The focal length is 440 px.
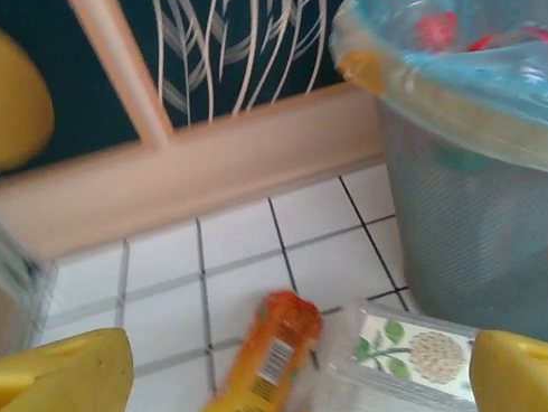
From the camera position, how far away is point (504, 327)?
0.332 metres

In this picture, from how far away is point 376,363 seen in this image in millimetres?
189

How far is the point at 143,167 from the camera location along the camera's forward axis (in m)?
0.586

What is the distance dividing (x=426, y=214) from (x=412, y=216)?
0.078 feet

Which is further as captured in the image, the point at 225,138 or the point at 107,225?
the point at 107,225

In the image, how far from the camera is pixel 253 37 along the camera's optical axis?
50.2cm

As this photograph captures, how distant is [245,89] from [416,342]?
1.376 ft

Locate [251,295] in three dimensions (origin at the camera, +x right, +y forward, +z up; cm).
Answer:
(-2.5, 49.0, -9.7)

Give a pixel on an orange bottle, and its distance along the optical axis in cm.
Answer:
(265, 368), 36.1 cm

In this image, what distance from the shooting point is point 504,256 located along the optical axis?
276 millimetres

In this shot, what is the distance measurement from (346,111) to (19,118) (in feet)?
1.301

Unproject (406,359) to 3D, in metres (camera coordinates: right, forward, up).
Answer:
(0.055, 0.181, -0.063)

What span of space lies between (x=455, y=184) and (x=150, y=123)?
1.301 feet

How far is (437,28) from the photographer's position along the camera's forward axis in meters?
0.332

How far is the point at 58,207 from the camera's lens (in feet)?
1.974

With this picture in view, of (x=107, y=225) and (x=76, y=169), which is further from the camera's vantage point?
(x=107, y=225)

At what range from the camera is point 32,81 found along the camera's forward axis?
0.491 meters
